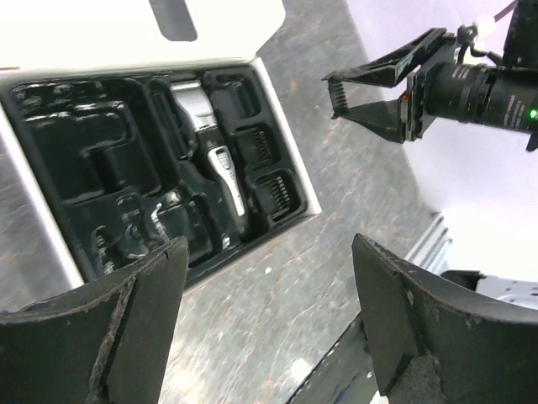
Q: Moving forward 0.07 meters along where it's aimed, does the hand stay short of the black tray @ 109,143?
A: Yes
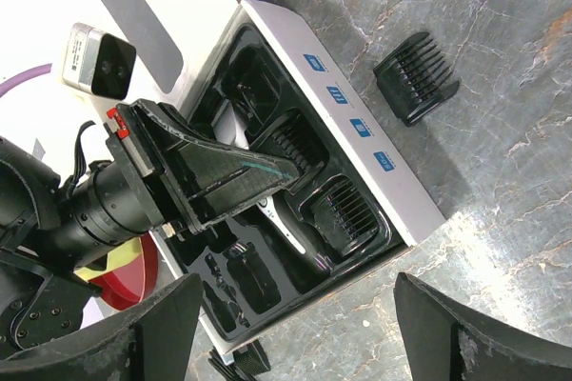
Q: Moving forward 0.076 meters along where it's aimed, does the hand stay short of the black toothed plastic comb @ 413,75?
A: Yes
